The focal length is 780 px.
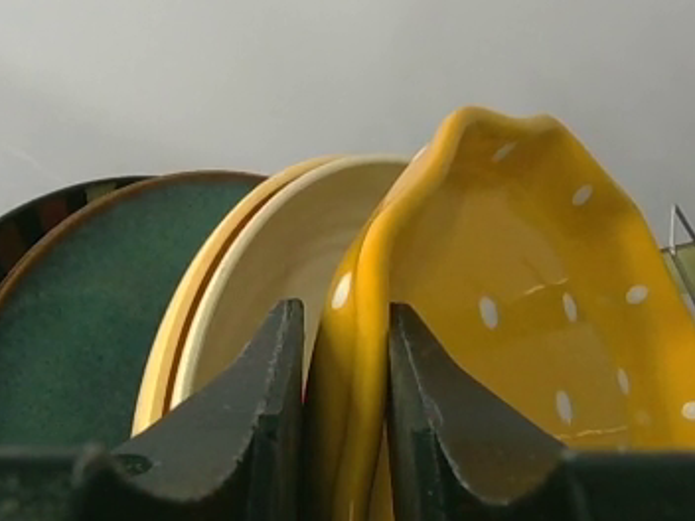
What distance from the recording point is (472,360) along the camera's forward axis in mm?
186

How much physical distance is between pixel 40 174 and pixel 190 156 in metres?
0.16

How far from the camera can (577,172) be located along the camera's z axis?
0.22 m

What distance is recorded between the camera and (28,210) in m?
0.25

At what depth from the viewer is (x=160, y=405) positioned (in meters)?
0.16

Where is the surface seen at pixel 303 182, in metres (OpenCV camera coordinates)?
(-0.012, -0.020, 0.201)

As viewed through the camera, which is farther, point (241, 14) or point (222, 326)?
point (241, 14)

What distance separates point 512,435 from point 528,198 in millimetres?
141

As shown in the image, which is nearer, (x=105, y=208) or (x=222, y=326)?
(x=222, y=326)

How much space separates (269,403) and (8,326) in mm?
134

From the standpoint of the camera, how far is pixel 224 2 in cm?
47.6

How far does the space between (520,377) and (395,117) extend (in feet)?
1.07

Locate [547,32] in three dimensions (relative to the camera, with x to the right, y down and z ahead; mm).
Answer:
(112, -128, 426)

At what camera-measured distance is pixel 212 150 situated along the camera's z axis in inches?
22.77

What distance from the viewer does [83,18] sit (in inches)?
20.41

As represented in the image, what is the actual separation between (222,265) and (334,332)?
0.06 meters

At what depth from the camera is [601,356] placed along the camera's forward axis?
0.23 meters

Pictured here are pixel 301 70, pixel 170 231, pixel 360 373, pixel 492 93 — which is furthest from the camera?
pixel 301 70

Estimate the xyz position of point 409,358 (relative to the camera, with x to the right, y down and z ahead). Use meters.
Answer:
(0.009, 0.014, 0.111)

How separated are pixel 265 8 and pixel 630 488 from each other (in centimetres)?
47.0

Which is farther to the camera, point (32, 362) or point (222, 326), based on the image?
point (32, 362)

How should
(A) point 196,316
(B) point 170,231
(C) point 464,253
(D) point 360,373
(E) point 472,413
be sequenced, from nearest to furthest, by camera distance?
(E) point 472,413 < (D) point 360,373 < (A) point 196,316 < (C) point 464,253 < (B) point 170,231

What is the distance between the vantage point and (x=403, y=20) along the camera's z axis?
0.45 meters
